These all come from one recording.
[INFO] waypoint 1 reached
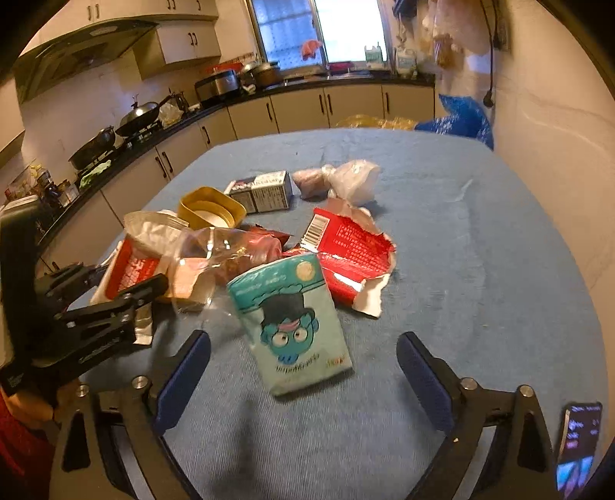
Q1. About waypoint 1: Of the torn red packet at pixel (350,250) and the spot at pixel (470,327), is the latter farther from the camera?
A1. nope

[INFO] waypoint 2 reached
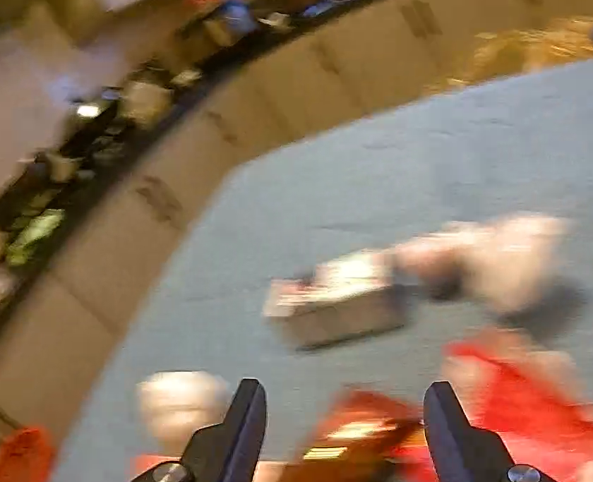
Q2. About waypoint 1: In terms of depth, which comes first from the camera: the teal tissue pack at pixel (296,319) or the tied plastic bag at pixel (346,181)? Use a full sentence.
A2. Of the two, the teal tissue pack at pixel (296,319) and the tied plastic bag at pixel (346,181), the one nearest the camera is the teal tissue pack.

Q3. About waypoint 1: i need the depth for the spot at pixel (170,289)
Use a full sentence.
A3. The z-distance from the camera to the spot at pixel (170,289) is 180 mm.

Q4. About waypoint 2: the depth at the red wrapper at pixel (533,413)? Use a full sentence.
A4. From the lens, the red wrapper at pixel (533,413) is about 152 mm away.

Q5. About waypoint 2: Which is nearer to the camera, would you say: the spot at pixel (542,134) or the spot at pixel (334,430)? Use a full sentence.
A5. Of the spot at pixel (334,430) and the spot at pixel (542,134), the one nearer the lens is the spot at pixel (334,430).

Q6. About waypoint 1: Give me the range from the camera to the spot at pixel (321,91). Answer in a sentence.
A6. The camera's distance to the spot at pixel (321,91) comes out to 1194 mm.

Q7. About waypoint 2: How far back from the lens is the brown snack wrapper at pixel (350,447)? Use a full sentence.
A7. The z-distance from the camera to the brown snack wrapper at pixel (350,447) is 176 mm.

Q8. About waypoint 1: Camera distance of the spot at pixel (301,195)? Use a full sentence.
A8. Measured from the camera, the spot at pixel (301,195) is 289 mm away.

